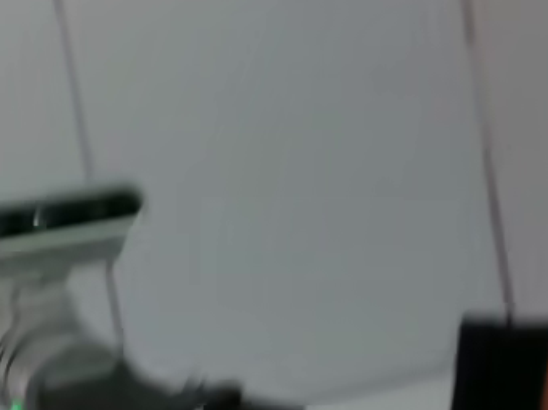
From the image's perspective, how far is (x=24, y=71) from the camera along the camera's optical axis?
0.843 m

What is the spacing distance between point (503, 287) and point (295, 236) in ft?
0.747

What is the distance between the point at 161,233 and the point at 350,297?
19.9 cm

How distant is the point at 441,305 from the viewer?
980mm

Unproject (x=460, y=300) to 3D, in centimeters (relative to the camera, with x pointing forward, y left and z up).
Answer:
(98.6, -18.6, -9.6)

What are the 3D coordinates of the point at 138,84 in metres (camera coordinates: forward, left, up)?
(0.871, 0.122, 0.109)

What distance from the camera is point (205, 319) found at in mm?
908

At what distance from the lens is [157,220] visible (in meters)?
0.886

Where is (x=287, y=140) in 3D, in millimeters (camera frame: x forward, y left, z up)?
(918, -13, 61)

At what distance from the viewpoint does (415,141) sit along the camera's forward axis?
95.7 cm

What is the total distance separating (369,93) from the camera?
0.939 meters

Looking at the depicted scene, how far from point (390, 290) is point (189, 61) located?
0.978 ft

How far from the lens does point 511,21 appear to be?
0.927 m

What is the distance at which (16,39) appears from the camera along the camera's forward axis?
839 mm

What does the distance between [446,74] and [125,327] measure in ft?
1.292

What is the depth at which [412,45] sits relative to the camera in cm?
94.8

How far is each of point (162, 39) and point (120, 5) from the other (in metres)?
0.047

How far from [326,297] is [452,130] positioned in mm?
206
